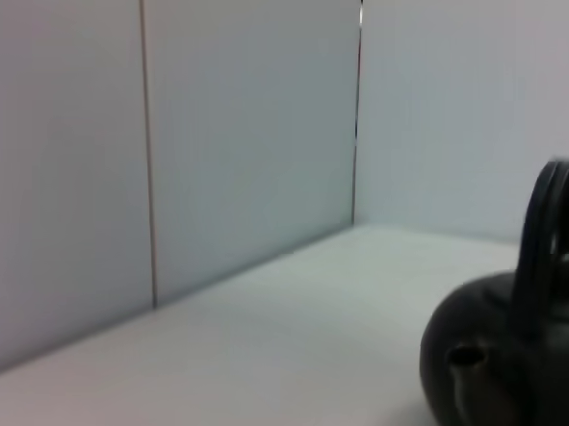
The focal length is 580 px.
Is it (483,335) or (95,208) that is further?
(95,208)

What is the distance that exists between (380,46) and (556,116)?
23.7 cm

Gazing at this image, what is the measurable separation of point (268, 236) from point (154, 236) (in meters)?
0.181

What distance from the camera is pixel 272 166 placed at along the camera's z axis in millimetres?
662

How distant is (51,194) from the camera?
1.396 ft

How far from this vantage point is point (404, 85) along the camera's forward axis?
784 millimetres

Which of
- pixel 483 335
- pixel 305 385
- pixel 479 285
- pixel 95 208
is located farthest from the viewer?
pixel 95 208

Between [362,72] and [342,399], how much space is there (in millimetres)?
533

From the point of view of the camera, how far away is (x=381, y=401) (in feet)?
1.263

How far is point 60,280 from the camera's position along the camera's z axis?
442mm

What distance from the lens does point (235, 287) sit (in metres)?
0.610

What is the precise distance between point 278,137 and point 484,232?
0.308m

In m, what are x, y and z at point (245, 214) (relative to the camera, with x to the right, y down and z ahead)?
(-0.042, 0.002, 0.627)

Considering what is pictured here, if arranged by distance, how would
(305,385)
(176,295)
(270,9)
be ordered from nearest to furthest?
(305,385), (176,295), (270,9)

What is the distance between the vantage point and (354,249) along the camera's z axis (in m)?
0.762

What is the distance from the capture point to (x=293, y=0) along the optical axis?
65.2 centimetres

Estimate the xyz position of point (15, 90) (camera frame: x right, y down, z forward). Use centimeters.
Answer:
(-18.0, -8.2, 39.2)

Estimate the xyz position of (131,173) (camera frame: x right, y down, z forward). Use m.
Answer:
(-0.127, -0.033, 0.486)

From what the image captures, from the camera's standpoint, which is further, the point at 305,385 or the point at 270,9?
the point at 270,9

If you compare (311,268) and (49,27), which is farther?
(311,268)

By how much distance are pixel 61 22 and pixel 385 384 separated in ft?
1.113

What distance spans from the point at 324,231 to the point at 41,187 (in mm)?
437

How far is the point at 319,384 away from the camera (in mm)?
406
